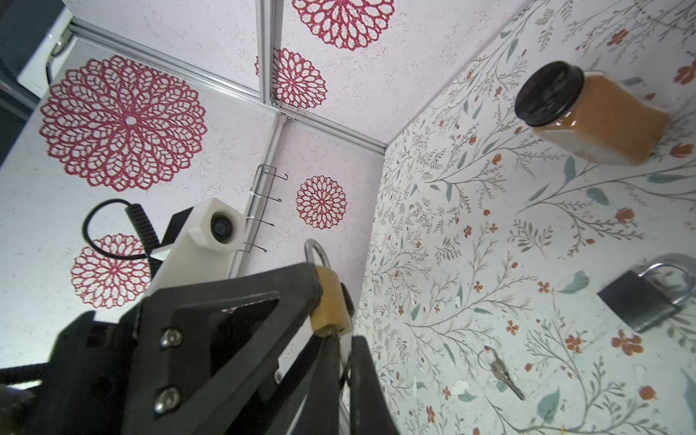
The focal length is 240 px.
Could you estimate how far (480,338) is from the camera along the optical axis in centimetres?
30.0

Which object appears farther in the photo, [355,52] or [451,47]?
[355,52]

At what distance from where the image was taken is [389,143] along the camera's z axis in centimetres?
86.0

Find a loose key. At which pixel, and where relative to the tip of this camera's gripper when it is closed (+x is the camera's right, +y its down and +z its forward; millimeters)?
(500, 372), offset (169, 113, 170)

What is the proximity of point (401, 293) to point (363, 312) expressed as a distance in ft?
0.624

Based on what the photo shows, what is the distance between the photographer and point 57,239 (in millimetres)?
585

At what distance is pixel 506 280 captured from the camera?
28.9 cm

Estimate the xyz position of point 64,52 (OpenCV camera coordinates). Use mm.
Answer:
(-768, -407, 662)

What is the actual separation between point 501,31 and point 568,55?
6.83 inches

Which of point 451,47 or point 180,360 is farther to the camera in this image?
point 451,47

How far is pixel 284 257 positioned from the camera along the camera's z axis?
73.8cm

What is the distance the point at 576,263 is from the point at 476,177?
7.15 inches

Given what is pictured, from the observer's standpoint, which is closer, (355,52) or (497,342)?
(497,342)

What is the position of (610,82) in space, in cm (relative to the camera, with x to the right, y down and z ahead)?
(18.9, -8.7, 17.3)

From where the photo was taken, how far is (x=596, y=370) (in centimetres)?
19.5

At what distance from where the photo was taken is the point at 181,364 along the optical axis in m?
0.096

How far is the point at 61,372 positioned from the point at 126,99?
86.7 cm

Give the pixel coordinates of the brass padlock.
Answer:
(331, 301)

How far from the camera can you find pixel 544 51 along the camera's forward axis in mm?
321
